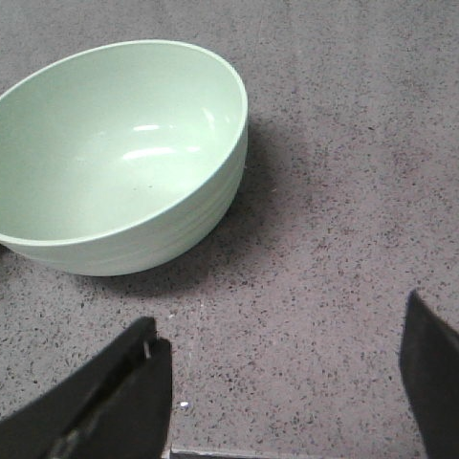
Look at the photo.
How far the fingers are from the bowl at (107, 160)? Roughly is fine. Say it as you would aloud. -> thirty-three centimetres
